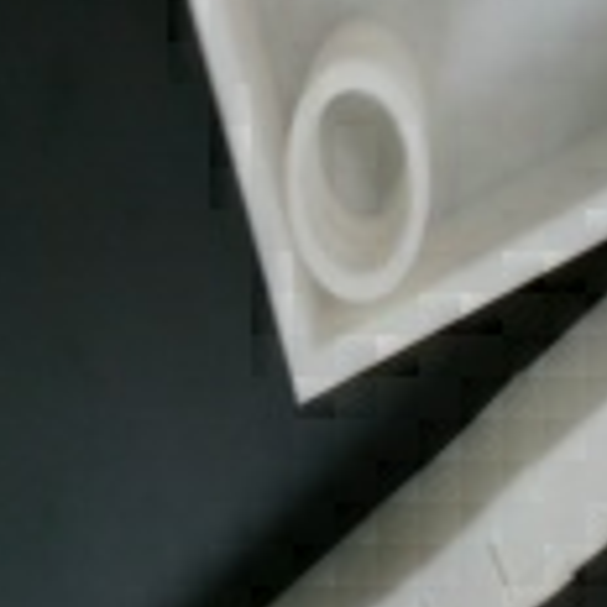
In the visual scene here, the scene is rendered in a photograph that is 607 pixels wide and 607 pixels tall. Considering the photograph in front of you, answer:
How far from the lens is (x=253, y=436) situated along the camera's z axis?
24.1 centimetres

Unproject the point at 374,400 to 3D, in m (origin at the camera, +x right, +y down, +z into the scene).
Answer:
(0.020, 0.015, 0.233)

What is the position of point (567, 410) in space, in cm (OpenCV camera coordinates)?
(6.6, 1.5, 20.1)

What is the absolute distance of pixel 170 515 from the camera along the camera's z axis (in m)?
0.252

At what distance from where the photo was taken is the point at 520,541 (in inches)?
7.99

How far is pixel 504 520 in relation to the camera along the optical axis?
0.665ft

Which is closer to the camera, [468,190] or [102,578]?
[468,190]

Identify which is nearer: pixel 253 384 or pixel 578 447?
pixel 578 447

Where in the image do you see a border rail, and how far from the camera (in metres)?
(525, 499), 0.201 metres

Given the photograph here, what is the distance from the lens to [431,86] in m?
0.208

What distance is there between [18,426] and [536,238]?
6.10 inches

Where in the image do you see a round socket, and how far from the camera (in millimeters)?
(358, 159), 208 millimeters

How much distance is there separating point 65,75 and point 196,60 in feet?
0.115

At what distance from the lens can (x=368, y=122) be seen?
8.13 inches

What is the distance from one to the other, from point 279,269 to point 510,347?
69 millimetres

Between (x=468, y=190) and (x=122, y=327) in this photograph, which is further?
(x=122, y=327)

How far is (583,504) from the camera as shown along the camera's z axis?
0.652ft

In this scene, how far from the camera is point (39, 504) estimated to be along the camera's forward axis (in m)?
0.258

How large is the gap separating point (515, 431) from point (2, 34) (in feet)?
0.477
